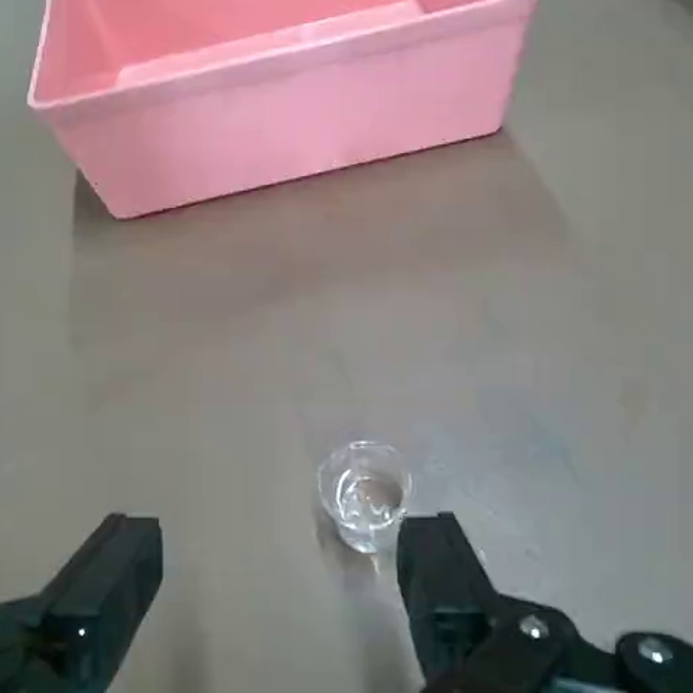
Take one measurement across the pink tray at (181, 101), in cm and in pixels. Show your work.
Actual size ≈ 31.1 cm
Opposite edges: (33, 109), (504, 109)
Size in pixels = 504 − 33 = 471 px
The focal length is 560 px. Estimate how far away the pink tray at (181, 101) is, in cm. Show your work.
Depth = focal length × actual size / size in pixels = 560 × 31.1 / 471 = 37.0 cm
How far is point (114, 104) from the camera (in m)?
0.335
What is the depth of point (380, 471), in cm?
28.5
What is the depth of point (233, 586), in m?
0.263
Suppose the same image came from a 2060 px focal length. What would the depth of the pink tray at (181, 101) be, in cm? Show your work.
Depth = focal length × actual size / size in pixels = 2060 × 31.1 / 471 = 136.0 cm
